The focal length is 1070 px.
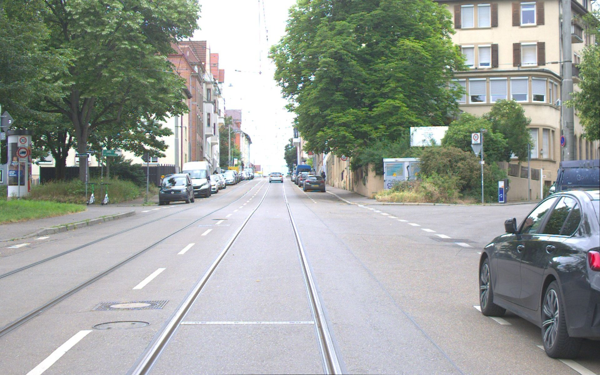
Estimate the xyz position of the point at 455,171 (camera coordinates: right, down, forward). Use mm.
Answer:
(9201, -720, 62620)

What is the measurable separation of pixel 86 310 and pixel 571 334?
5569mm

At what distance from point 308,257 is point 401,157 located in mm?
47097

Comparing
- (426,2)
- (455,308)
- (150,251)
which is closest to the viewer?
(455,308)

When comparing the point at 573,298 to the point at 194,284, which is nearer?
the point at 573,298

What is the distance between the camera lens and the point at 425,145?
67718mm

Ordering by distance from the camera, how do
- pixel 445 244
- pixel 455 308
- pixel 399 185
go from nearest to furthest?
1. pixel 455 308
2. pixel 445 244
3. pixel 399 185

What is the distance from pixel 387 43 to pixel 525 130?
10939mm

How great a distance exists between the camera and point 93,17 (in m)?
53.7

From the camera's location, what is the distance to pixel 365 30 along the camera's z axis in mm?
72605

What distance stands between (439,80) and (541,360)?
2635 inches

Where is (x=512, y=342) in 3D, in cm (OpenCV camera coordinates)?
(200, 148, 1000)

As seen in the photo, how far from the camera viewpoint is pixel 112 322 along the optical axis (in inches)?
434

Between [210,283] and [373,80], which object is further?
[373,80]

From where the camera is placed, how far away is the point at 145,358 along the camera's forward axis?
875cm

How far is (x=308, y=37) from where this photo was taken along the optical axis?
74.2 m

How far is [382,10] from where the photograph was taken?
72.7 m

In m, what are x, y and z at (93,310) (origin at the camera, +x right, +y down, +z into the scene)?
(-2.25, 1.38, 11.80)

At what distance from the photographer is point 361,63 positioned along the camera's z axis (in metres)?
70.4

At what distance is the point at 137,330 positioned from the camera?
10.4m

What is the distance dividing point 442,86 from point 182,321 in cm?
6220

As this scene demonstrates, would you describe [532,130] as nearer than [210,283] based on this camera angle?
No

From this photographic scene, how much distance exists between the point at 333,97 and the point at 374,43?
17.9 ft
